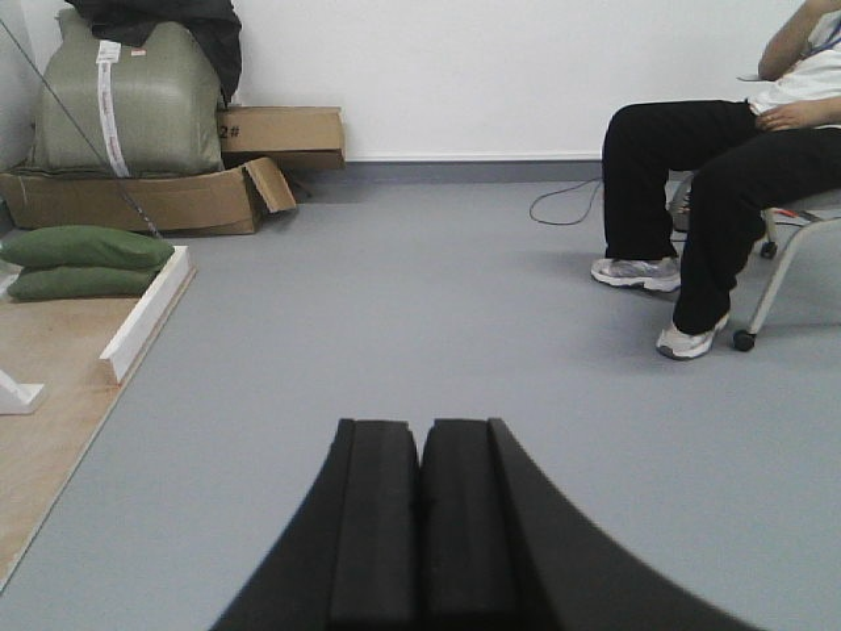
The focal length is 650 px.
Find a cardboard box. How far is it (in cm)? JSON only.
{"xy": [298, 137], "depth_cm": 256.2}
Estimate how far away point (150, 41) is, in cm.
234.0
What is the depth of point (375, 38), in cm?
263.5
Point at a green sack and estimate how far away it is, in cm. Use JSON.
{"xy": [76, 246], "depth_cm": 195.4}
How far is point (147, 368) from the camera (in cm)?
170.9
